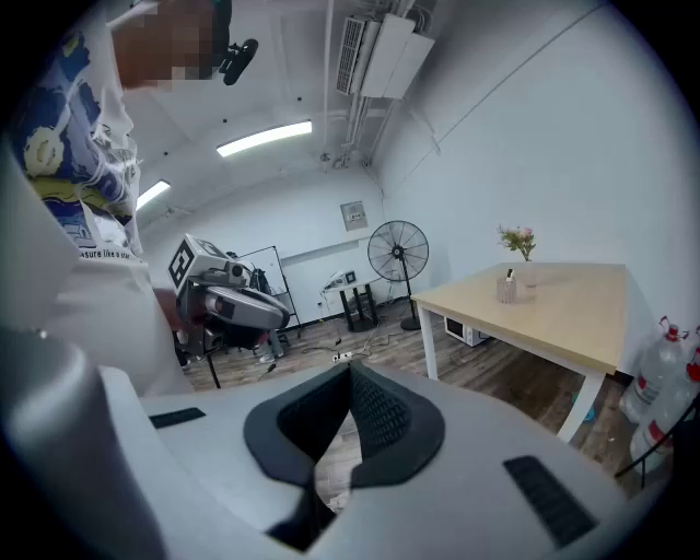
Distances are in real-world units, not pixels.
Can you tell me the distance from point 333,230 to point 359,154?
161.9 cm

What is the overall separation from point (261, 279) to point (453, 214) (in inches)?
94.65

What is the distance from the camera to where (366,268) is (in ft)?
10.99

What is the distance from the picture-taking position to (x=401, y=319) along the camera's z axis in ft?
8.10

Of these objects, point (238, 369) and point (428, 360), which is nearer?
point (428, 360)

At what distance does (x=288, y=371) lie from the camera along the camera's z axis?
1.79 m

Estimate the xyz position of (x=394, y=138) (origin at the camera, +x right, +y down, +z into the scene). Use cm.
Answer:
(67.9, -221.5, 207.8)

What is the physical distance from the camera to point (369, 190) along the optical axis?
125.95 inches

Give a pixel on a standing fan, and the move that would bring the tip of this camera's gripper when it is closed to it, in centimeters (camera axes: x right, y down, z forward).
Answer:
(396, 252), offset (60.2, -41.2, 199.3)

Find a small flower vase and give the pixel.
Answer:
(521, 247)

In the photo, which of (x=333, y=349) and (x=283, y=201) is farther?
(x=283, y=201)

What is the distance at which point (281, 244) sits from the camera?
3042mm

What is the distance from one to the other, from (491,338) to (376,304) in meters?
2.24

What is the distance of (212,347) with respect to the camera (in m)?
0.17

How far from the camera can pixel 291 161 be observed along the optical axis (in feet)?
8.45

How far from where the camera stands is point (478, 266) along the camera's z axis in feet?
4.88

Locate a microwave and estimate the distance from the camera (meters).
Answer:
(469,333), 1.311 meters

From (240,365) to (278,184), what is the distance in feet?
11.05

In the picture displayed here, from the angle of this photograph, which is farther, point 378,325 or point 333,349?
point 378,325

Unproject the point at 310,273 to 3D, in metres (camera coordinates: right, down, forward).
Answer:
(-0.807, -0.110, 3.198)
